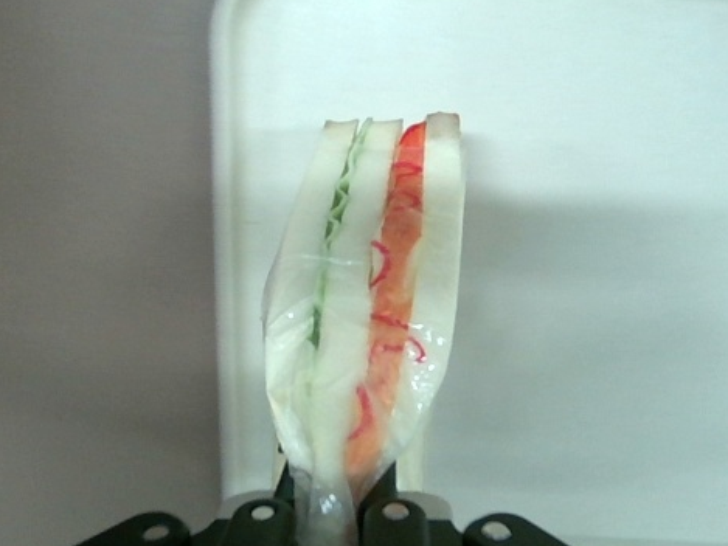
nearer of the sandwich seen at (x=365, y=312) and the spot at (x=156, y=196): sandwich seen at (x=365, y=312)
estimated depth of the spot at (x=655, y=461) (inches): 11
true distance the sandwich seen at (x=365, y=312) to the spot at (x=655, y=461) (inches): 8
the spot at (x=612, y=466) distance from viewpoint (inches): 11
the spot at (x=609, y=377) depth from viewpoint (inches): 10
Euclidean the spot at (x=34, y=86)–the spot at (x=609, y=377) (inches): 10
